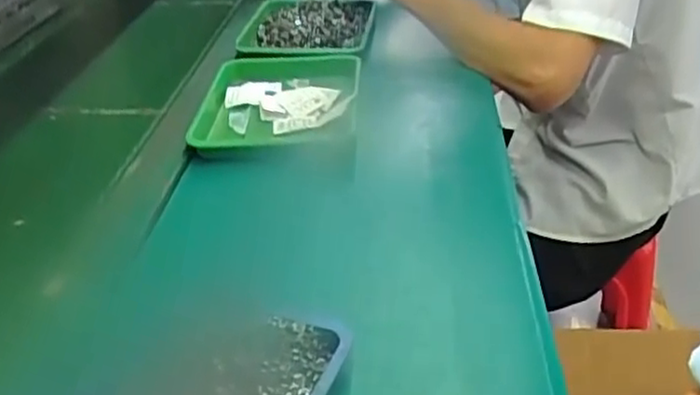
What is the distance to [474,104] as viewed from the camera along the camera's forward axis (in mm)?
765

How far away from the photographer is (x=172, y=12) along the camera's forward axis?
1.148 metres

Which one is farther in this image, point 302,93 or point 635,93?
point 635,93

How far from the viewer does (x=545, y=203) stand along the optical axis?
1.005m

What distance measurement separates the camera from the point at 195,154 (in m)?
0.668

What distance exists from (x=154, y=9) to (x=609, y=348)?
90.8cm

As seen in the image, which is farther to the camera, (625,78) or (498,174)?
(625,78)

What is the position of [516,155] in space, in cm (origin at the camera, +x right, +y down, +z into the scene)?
(26.6, -6.8, 111.1)

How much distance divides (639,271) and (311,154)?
0.762 metres

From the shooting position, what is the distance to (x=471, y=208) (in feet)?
2.526

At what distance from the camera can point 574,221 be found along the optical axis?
1019 millimetres

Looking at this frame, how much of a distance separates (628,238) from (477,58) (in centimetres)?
40.8

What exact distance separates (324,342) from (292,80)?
446 mm

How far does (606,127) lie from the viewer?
99.0 cm

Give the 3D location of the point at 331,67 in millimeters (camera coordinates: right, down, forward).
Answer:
(-21, -153, 816)

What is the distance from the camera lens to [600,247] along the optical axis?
1.046m

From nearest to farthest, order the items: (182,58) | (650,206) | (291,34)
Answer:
(291,34)
(650,206)
(182,58)

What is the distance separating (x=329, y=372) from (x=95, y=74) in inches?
43.17

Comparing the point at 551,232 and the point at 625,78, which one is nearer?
the point at 625,78

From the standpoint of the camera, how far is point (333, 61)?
0.819m

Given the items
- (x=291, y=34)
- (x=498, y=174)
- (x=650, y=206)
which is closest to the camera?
(x=498, y=174)

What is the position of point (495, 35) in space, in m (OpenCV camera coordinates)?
(0.169, -0.188, 0.807)

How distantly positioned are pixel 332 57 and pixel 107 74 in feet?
2.188
